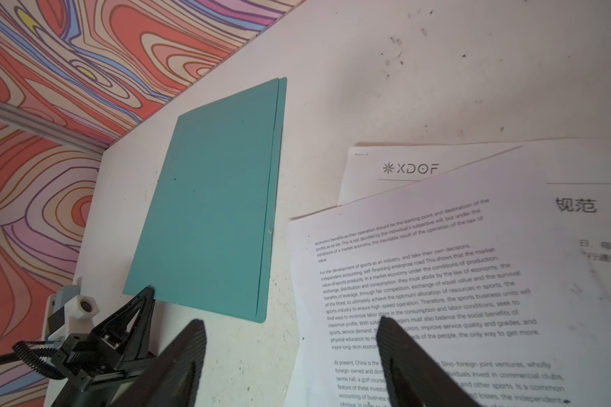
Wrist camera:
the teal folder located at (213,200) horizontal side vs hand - left
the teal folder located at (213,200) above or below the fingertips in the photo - above
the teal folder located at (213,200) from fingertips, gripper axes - 11.1 cm left; 7.6 cm down; 25.9 cm forward
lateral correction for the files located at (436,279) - right
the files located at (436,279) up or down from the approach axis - down
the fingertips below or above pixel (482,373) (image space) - above
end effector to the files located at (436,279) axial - 7.3 cm
